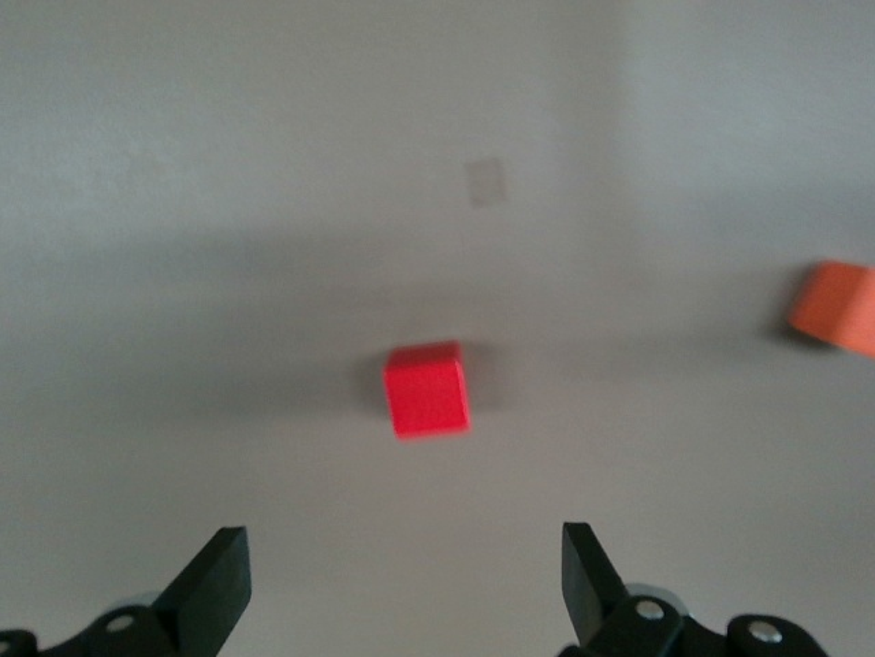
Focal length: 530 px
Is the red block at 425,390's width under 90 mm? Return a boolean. True
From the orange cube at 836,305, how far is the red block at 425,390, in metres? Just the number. 0.267
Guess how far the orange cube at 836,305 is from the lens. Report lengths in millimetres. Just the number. 335
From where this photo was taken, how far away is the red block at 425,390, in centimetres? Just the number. 33.0
